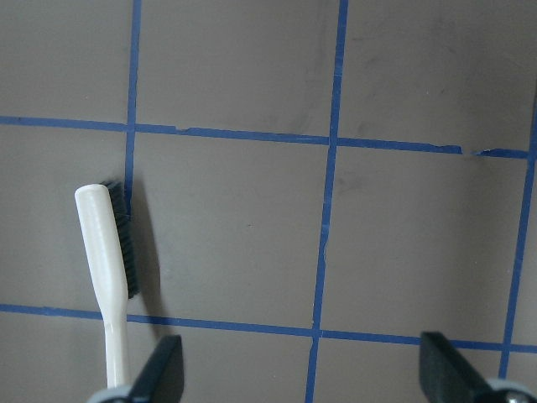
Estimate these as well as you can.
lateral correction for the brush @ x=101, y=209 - Left: 198 mm
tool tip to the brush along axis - 267 mm
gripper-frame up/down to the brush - Up: 23 mm
